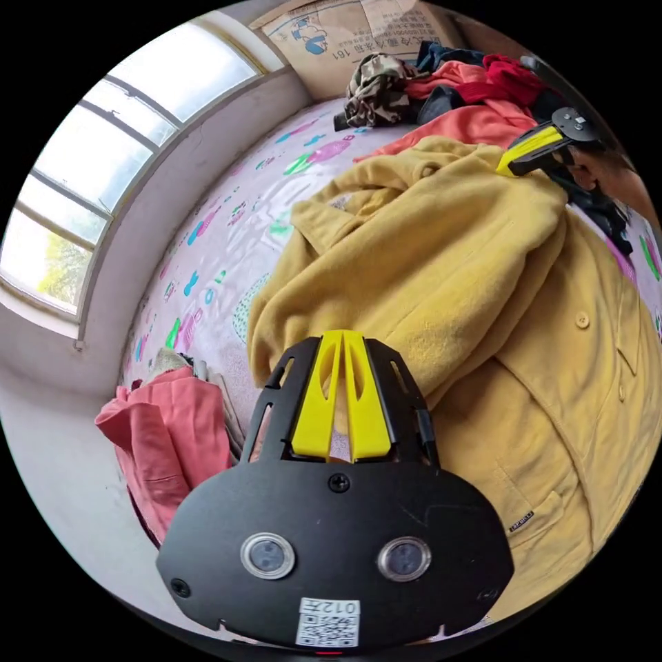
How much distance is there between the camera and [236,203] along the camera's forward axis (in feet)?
1.799

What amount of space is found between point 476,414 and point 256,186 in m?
0.811

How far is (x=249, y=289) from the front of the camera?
0.355m

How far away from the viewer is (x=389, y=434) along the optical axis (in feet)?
0.215

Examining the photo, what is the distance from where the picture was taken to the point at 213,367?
1.136 feet

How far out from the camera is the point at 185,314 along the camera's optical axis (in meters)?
0.474

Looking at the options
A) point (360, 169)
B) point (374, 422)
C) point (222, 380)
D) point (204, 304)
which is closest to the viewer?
point (374, 422)

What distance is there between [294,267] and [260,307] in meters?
0.061

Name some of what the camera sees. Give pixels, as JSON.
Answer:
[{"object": "cardboard box", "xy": [344, 30]}]

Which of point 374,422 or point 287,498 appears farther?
point 374,422

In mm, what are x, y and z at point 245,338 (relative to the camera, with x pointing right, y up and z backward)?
(-158, -6, -322)

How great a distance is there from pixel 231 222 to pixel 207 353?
428 mm

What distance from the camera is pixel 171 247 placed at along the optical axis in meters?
0.863

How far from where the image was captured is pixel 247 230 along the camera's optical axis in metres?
0.436

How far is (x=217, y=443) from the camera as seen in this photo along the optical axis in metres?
0.189

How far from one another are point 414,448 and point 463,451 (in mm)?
130

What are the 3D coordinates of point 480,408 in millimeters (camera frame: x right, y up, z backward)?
(130, -65, -136)

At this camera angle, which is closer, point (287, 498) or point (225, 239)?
point (287, 498)
